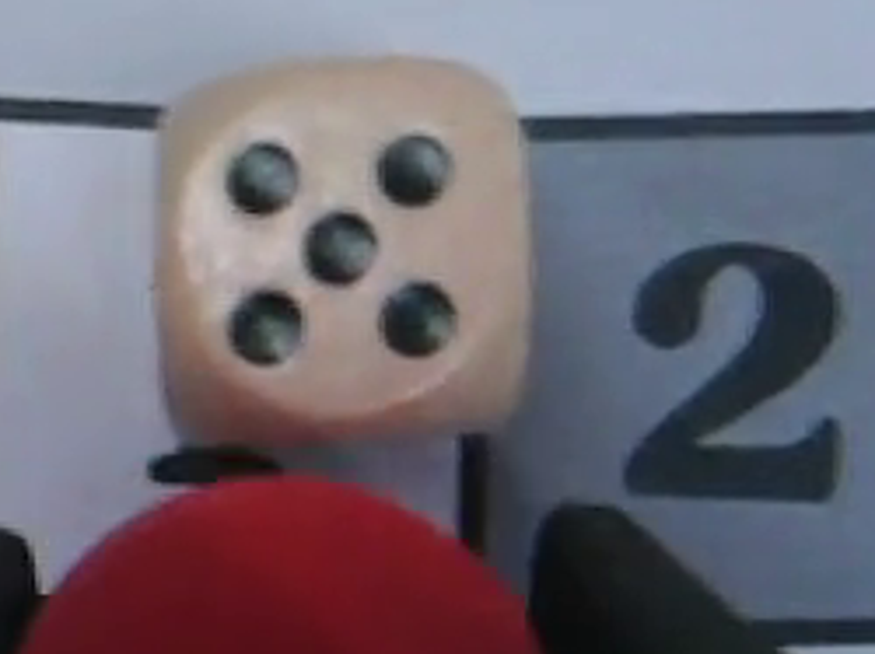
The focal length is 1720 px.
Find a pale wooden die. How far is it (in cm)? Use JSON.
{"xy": [344, 271], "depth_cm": 13.1}
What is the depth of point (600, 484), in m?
0.156
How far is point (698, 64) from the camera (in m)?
0.159
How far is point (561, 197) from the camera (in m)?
0.159
